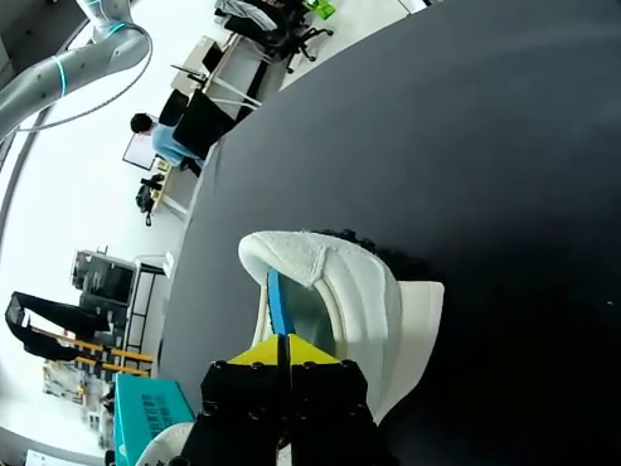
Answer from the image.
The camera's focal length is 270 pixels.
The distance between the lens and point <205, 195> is 26.4 inches.
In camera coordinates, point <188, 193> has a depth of 93.2 inches.
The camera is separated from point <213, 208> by 22.7 inches.
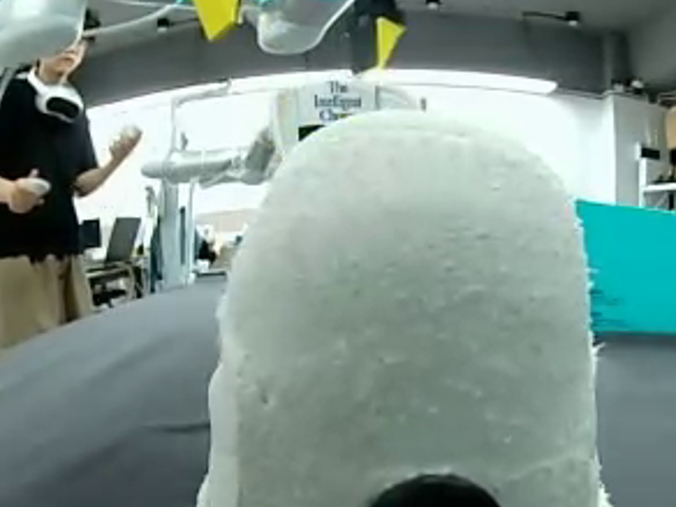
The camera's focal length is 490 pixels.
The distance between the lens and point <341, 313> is 2.4 inches.
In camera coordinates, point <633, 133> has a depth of 179.7 inches.
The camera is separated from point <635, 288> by 17.0 inches.
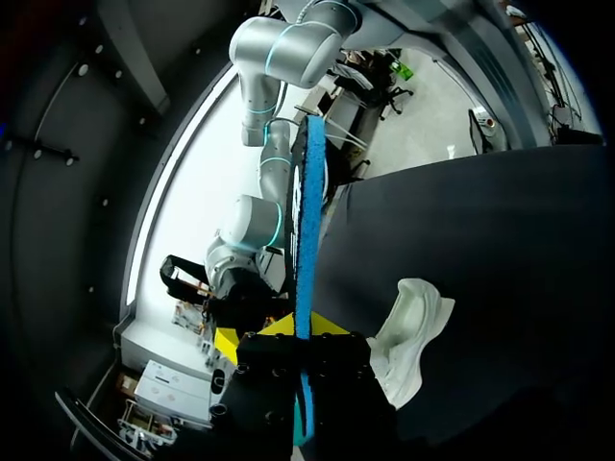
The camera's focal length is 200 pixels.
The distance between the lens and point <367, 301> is 20.4 inches.
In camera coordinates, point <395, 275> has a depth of 18.4 inches.
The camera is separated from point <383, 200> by 25.0 inches.
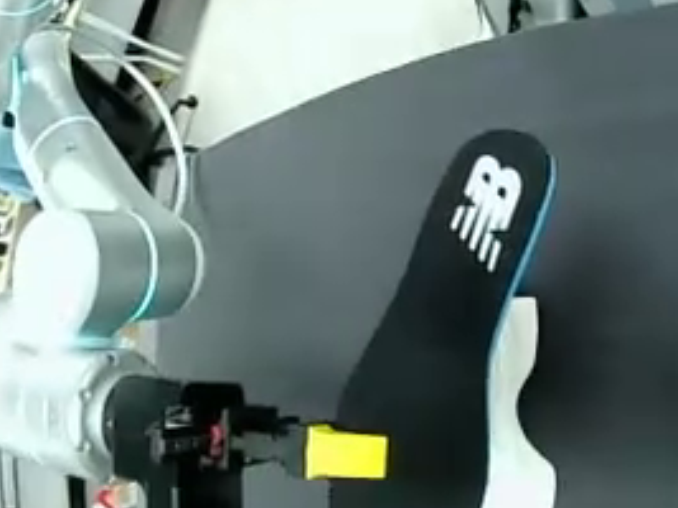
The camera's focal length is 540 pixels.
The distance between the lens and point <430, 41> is 68.4 inches.
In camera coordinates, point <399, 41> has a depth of 72.0 inches.
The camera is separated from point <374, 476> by 10.0 inches.
